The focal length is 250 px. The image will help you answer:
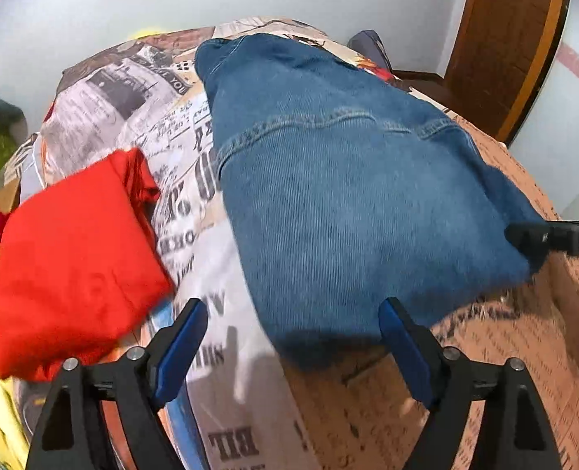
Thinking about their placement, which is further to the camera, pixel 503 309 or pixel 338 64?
pixel 338 64

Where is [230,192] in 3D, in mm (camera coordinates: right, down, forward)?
(-35, -25, 146)

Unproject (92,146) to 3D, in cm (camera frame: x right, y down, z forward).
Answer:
(-34.1, -15.3, 31.7)

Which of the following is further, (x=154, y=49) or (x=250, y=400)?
(x=154, y=49)

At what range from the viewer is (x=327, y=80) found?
196 mm

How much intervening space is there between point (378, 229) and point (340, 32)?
1601 mm

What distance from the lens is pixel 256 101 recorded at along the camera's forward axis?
16.3cm

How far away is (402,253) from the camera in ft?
0.399

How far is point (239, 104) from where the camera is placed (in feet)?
0.548

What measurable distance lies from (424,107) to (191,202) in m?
0.237

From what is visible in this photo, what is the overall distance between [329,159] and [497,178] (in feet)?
0.523

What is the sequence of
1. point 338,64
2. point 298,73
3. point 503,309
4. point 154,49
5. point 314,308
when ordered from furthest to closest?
point 154,49, point 338,64, point 298,73, point 503,309, point 314,308

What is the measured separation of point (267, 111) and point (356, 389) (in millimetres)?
182

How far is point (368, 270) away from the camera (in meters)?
0.118

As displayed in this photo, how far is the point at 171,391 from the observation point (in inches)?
2.52

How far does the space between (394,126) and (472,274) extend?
0.406ft

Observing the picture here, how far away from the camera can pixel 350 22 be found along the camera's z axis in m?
1.082

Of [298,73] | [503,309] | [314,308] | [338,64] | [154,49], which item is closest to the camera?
[314,308]

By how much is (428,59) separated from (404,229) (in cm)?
217.8

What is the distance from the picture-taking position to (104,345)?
0.145m

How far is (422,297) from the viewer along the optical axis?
125 millimetres

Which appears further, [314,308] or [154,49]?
[154,49]

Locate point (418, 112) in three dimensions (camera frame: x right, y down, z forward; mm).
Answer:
(120, -115, 194)
